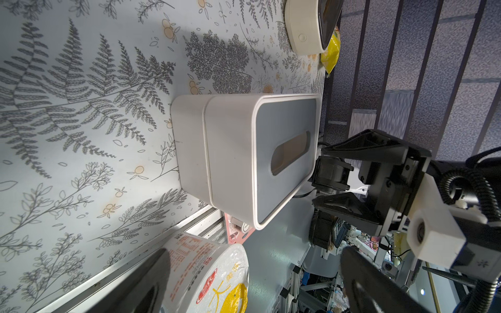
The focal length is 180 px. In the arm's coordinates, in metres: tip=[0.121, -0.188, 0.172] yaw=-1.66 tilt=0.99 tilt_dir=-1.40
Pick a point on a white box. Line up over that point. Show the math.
White box: pixel (244, 167)
Where the gripper would land: (127, 186)
Gap right in the image ≈ 0.050 m
Gap up in the image ≈ 0.025 m
Image right, in the arm's axes = (cos(yaw), sin(yaw)) = (cos(-1.66), sin(-1.66)) = (-0.089, -0.996)
Image up, in the arm's axes = (-sin(yaw), cos(yaw)) = (0.996, -0.089)
Move = gap right × image right + gap up × image up = 0.050 × (-0.089, -0.996) + 0.025 × (0.996, -0.089) = (0.020, -0.052) m
Goal = tip + move = (0.121, -0.188) + (0.020, -0.052) = (0.141, -0.240) m
Distance to move = √(0.020² + (-0.052)²) = 0.056 m
Lined up before the move (within 0.02 m)? 0.056 ≥ 0.02, so no
